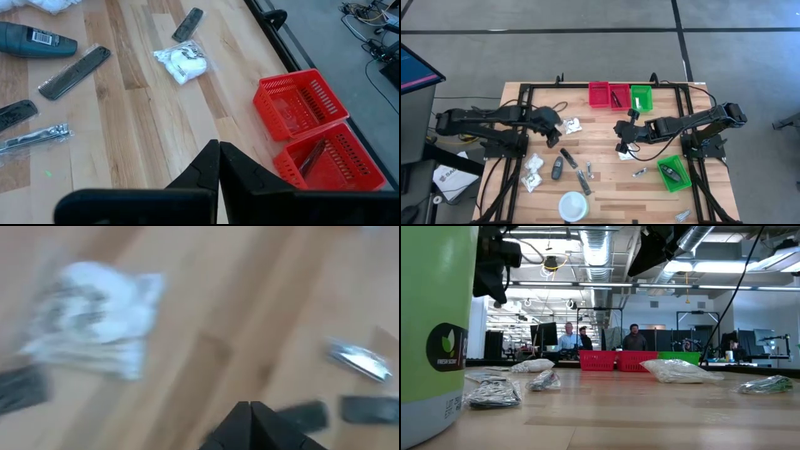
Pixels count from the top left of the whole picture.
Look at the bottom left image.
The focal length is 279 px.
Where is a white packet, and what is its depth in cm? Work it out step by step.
Pixel: (93, 318)
Edges: (82, 368), (102, 263)
Span in the image = √((102 − 82)² + (368 − 263)²) = 107 px
Actual span ≈ 8.3 cm
Depth = focal length × actual span ÷ span in the image = 279 × 8.3 ÷ 107 = 21.6 cm
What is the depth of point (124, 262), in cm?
24.2
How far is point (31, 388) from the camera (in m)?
0.206
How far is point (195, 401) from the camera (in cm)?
24.3
